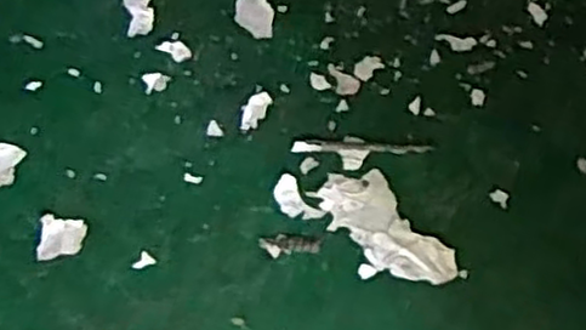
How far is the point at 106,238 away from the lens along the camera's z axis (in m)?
0.57

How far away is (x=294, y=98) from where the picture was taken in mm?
637

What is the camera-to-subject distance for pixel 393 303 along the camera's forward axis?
1.818ft

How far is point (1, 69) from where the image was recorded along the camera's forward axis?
645 millimetres

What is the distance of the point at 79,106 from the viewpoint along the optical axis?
0.63m

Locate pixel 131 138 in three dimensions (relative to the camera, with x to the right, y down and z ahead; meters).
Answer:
(-0.113, -0.018, 0.615)

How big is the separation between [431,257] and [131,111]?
0.24m

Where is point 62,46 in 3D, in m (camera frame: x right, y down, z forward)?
(-0.173, -0.089, 0.658)

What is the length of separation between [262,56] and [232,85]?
35 mm

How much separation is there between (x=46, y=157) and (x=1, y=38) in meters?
0.12

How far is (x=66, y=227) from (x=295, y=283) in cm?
15.5

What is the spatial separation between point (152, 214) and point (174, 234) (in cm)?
2.2

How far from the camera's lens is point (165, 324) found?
546 mm

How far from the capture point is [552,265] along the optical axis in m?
0.57

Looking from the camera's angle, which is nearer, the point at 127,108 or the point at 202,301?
the point at 202,301

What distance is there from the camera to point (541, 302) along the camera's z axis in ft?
1.82

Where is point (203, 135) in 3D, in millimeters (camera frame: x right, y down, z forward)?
(-64, -21, 619)

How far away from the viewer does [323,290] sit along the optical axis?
55.9cm

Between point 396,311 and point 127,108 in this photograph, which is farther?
point 127,108

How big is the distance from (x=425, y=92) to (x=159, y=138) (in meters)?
0.20

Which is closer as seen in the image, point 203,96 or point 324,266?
point 324,266
